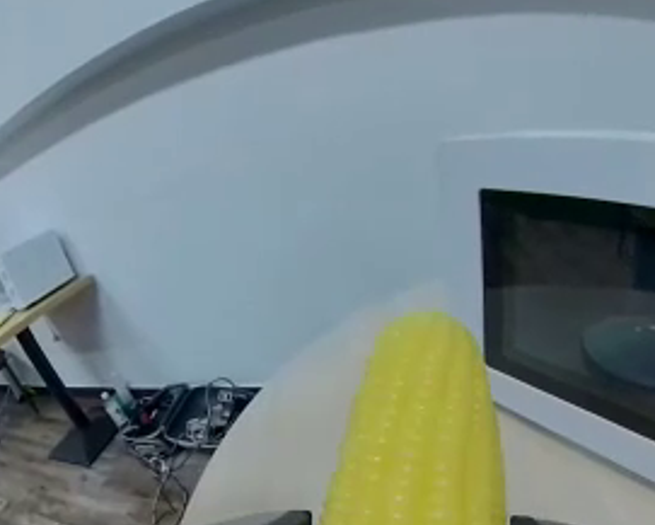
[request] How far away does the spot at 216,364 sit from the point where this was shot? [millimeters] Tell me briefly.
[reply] It's about 1636 millimetres away.
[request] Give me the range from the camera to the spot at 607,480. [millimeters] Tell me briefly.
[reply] It's roughly 200 millimetres from the lens.
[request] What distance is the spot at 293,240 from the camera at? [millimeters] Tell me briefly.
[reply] Maybe 1298 millimetres.
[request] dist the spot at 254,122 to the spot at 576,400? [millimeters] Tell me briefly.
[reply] Roughly 1189 millimetres.
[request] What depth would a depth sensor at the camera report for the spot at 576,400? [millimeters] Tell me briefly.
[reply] Looks like 229 millimetres.
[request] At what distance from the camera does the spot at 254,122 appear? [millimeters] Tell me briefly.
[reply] Depth: 1190 millimetres.
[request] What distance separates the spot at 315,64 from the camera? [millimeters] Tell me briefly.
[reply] That's 1074 millimetres.
